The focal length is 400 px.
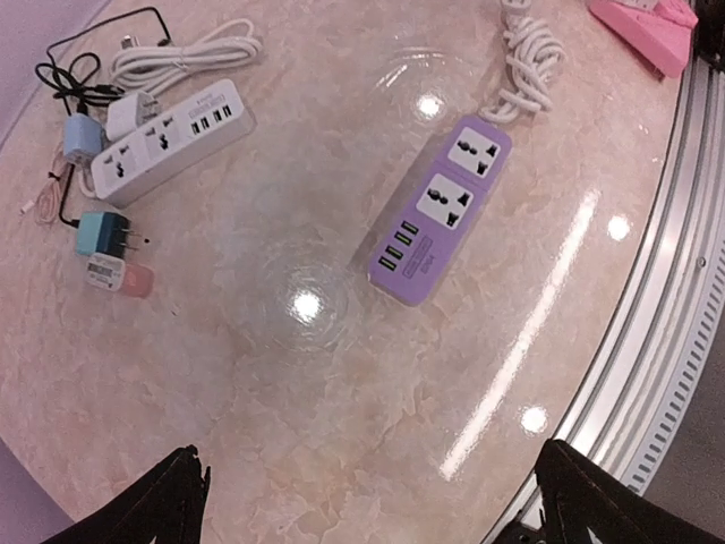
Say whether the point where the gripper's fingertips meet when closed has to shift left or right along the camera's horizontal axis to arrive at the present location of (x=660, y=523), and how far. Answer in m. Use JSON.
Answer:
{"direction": "right", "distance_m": 0.053}

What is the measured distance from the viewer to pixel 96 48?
37.1 cm

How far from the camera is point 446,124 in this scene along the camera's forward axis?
0.334m

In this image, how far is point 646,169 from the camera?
322mm

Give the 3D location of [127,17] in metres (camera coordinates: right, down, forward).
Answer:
(-0.302, -0.326, 0.376)

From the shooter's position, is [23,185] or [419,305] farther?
[23,185]

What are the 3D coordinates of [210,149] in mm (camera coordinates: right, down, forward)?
(-137, -111, 329)

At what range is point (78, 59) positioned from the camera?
0.369m

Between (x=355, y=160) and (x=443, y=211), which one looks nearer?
(x=443, y=211)

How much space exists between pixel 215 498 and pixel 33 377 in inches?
9.34

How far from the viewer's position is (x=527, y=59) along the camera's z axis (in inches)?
12.16

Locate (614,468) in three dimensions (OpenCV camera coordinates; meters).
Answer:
(0.225, 0.175, 0.280)

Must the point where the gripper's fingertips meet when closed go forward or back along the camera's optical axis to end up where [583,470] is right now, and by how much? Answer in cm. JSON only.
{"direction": "back", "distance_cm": 2.3}

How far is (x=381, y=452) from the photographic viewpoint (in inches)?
11.58

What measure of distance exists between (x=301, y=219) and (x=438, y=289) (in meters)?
0.125

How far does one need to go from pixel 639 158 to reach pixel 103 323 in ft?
1.783

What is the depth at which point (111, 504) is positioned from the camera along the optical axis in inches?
2.42

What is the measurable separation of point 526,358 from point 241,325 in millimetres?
232

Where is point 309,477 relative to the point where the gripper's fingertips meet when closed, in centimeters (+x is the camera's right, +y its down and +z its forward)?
(-4.5, 11.5, 19.8)

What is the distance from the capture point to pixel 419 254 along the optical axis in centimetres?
28.5

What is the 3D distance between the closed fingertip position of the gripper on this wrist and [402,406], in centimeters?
21.4

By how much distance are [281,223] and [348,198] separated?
59 millimetres

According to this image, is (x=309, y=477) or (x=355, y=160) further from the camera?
(x=355, y=160)

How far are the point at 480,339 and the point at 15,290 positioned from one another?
481 mm

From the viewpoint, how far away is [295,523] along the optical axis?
0.940ft
